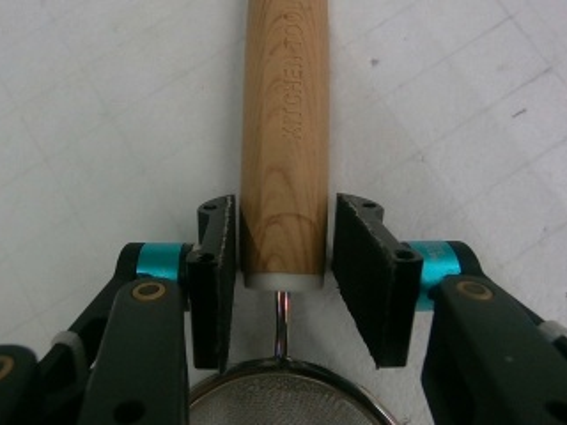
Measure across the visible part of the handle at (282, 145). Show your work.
Physical span ≈ 1.9 cm
Edge pixels: (243, 145), (326, 145)
Span in pixels = 326 − 243 = 83 px
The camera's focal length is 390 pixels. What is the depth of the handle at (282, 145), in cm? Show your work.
Depth = focal length × physical span ÷ span in pixels = 390 × 1.9 ÷ 83 = 8.9 cm
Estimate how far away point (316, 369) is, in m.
0.090
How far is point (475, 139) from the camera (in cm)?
10.9
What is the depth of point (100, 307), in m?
0.068
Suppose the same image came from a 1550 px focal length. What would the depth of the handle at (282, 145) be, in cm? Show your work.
Depth = focal length × physical span ÷ span in pixels = 1550 × 1.9 ÷ 83 = 35.5 cm
